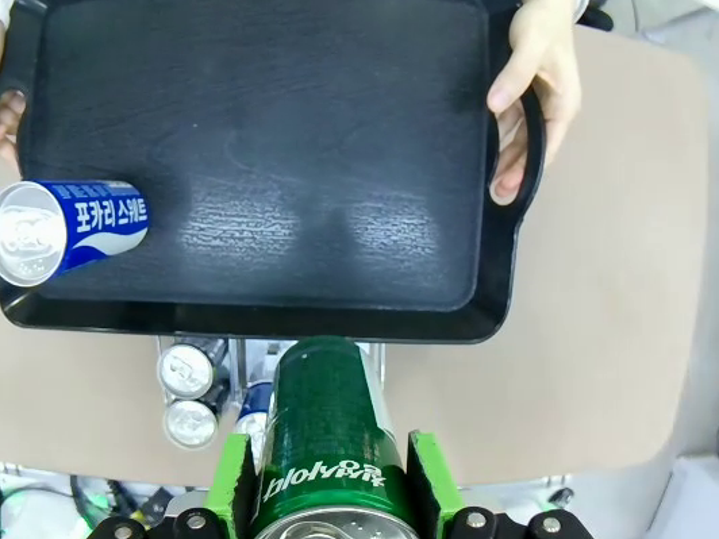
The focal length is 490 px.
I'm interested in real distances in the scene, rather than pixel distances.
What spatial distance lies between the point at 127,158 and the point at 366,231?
0.187 meters

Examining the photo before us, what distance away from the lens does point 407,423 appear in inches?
22.70

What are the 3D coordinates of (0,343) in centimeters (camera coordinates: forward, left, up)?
(51.7, 46.8, -8.9)

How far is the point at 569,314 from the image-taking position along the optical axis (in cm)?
57.4

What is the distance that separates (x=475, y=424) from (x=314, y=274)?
0.343 meters

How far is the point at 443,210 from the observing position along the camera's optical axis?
363 millimetres

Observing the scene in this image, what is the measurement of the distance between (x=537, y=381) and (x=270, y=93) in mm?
464

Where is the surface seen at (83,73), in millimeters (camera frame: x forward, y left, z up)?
(317, 210, 155)

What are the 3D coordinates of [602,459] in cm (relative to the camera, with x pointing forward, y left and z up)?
(61.4, -35.4, -26.9)

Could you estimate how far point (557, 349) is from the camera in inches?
22.80

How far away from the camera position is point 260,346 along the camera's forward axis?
53.3 centimetres

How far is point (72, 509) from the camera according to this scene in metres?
0.678

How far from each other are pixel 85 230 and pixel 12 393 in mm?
467

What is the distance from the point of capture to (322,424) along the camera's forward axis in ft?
0.510

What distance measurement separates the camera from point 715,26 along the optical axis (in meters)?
1.426

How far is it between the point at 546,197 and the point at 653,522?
1.988 metres

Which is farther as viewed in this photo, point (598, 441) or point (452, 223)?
point (598, 441)

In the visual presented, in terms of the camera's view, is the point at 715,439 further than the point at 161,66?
Yes

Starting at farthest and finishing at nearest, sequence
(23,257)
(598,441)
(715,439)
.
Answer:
(715,439) > (598,441) > (23,257)

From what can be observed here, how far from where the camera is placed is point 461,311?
37.2 centimetres

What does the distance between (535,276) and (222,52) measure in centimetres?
42.2

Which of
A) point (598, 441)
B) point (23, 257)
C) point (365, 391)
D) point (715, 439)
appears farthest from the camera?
point (715, 439)

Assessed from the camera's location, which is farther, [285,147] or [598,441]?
[598,441]
